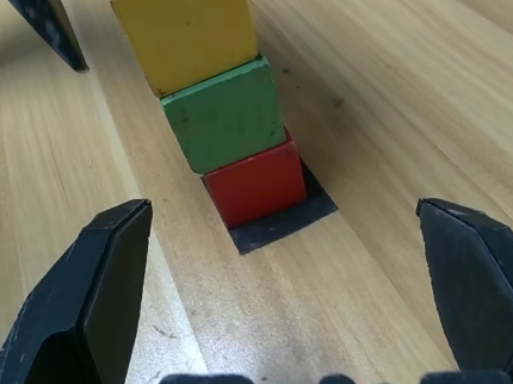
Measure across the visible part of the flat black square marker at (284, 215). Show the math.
Physical size ≈ 5.0 cm
Endpoints: (238, 251), (322, 187)
Apparent size = sqrt((322 - 238)^2 + (251 - 187)^2) = 106 px
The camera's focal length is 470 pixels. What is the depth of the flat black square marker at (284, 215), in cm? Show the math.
Depth = focal length * physical size / apparent size = 470 * 5.0 / 106 = 22.2 cm
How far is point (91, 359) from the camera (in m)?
0.08
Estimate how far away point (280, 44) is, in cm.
29.4
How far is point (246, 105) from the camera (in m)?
0.17
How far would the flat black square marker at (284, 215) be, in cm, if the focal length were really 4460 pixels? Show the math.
Depth = focal length * physical size / apparent size = 4460 * 5.0 / 106 = 210.4 cm
